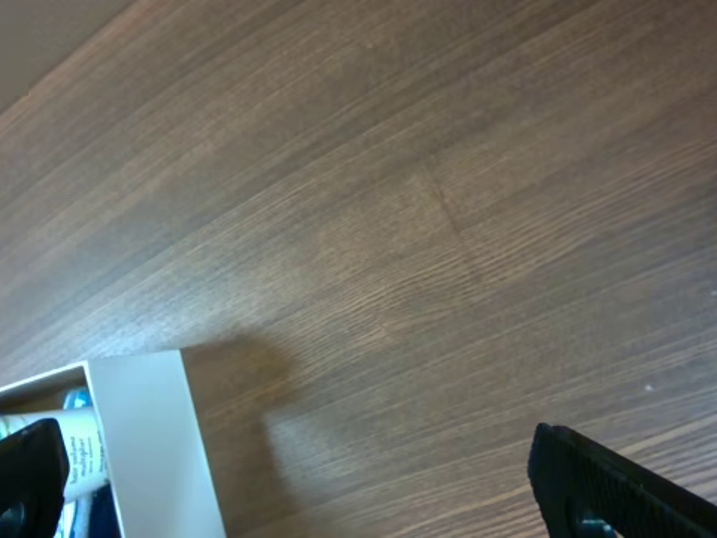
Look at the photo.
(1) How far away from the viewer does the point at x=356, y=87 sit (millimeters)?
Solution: About 374mm.
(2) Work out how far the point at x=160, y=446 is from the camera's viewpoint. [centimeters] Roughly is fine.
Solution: About 33cm.
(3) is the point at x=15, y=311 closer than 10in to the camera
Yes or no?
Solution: No.
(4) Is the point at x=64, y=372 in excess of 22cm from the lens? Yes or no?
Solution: Yes.
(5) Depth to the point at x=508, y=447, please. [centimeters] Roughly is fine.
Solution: About 33cm.
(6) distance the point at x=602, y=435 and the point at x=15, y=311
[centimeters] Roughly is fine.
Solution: About 50cm.
